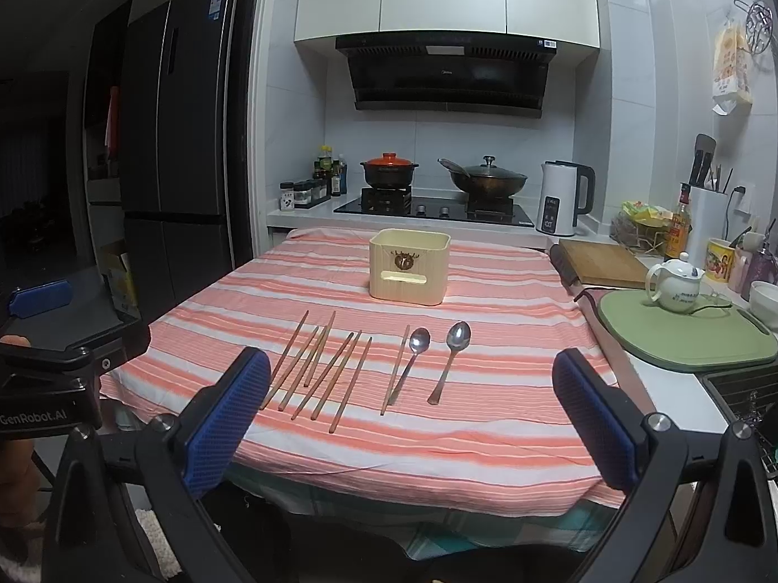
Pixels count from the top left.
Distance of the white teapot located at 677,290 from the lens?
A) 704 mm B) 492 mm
B) 492 mm
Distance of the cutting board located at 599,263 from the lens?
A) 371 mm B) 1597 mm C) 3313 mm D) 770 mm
D) 770 mm
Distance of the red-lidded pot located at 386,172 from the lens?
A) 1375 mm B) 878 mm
A) 1375 mm
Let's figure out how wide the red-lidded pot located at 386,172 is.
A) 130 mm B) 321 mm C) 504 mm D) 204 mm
D) 204 mm
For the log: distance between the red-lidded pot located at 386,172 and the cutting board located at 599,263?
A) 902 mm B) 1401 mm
A) 902 mm
